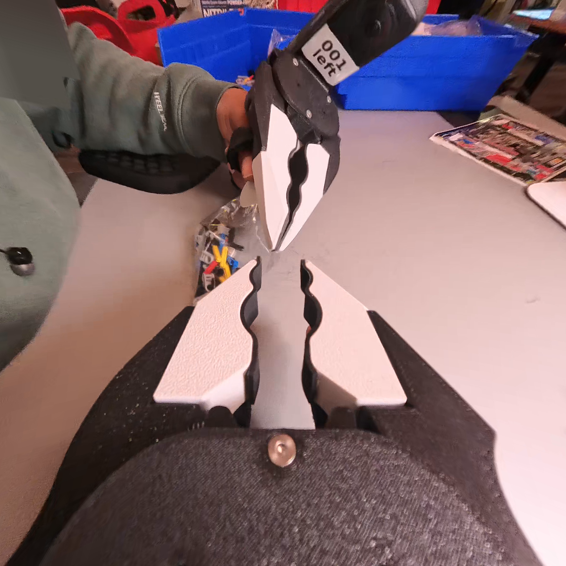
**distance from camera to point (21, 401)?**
~6 in

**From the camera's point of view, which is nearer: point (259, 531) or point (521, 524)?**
Point (259, 531)

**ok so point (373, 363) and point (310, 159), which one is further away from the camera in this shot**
Point (310, 159)

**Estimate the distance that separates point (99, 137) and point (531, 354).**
~19 in

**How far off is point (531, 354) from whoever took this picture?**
~7 in

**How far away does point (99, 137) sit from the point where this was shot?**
~11 in

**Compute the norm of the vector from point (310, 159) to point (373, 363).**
~6 in

